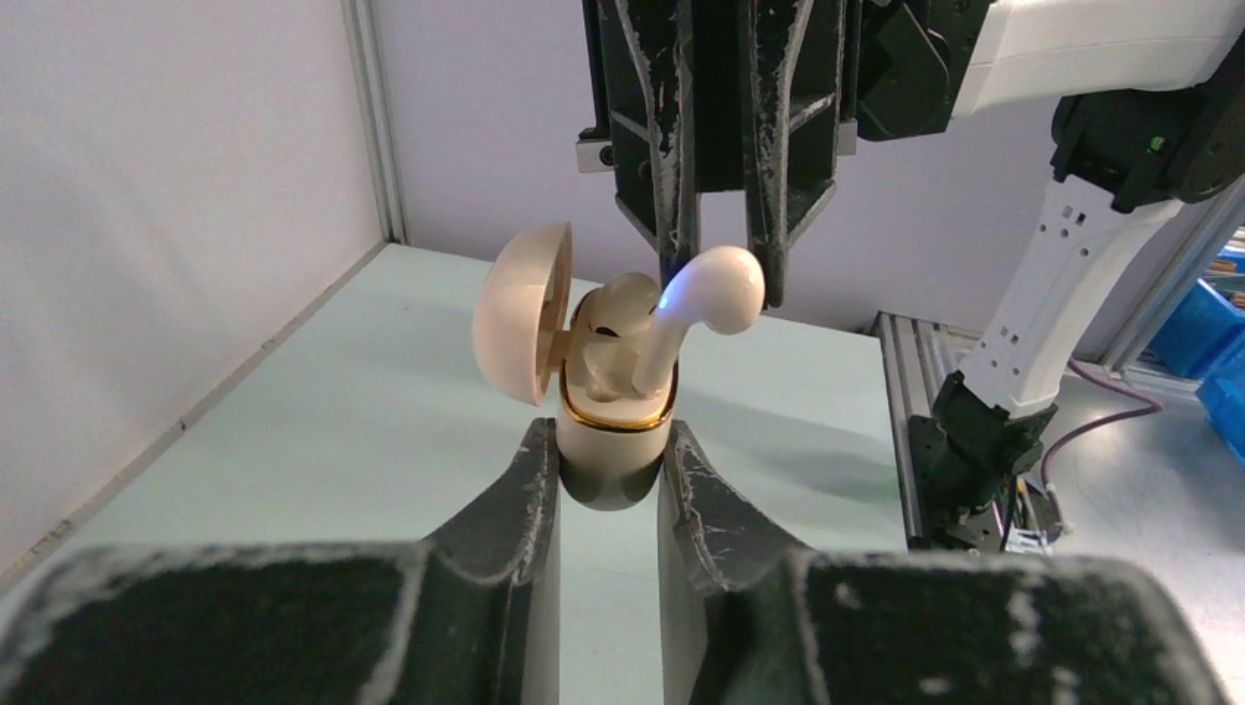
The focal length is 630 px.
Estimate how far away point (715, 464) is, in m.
0.65
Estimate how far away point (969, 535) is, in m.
0.58
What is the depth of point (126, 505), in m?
0.55
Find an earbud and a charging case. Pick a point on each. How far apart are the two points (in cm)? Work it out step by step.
Earbud: pixel (708, 288), depth: about 10.5 cm
Charging case: pixel (608, 426), depth: about 11.3 cm
Gap in the image plane: about 2.9 cm
Depth gap = 11.3 - 10.5 = 0.8 cm
Distance = sqrt(gap in the image plane^2 + depth gap^2) = sqrt(2.9^2 + 0.8^2) = 3.0 cm
